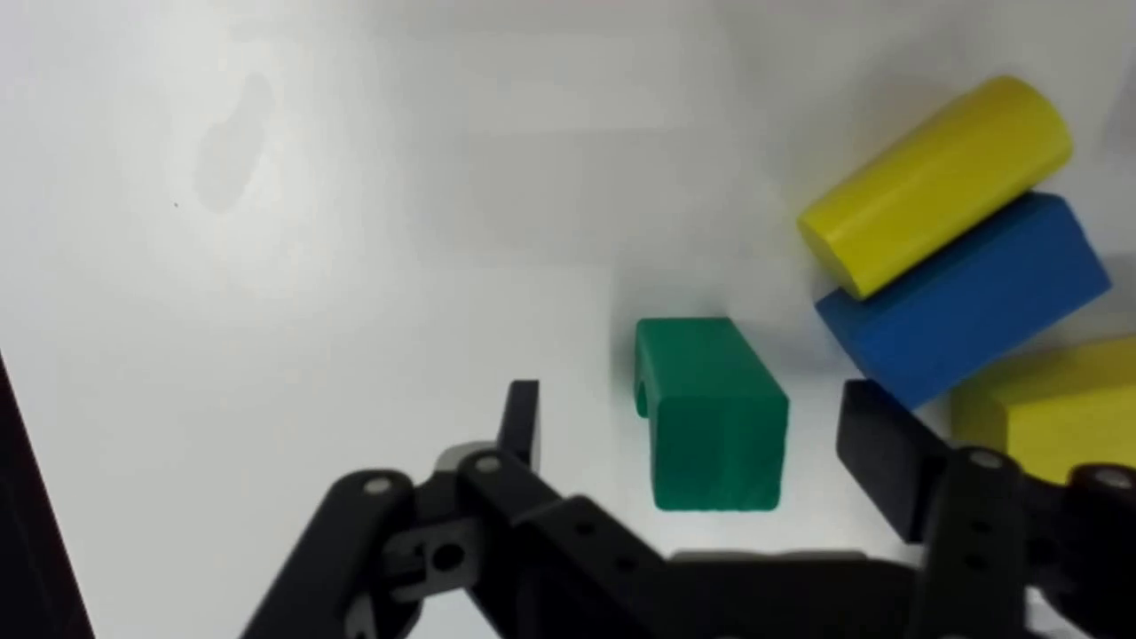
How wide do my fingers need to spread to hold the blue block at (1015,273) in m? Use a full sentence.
The blue block at (1015,273) is approximately 0.031 m in width.

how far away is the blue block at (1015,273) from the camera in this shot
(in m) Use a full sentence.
The distance from the camera to the blue block at (1015,273) is 0.163 m.

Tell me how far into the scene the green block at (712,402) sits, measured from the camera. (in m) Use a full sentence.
The estimated depth of the green block at (712,402) from the camera is 0.145 m.

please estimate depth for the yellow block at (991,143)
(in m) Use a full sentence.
The estimated depth of the yellow block at (991,143) from the camera is 0.158 m.

